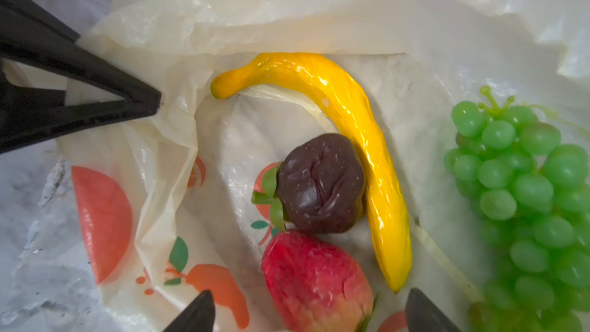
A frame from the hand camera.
**Question:** What distance separates the strawberry at (314, 286) from the camera?
**Answer:** 121 millimeters

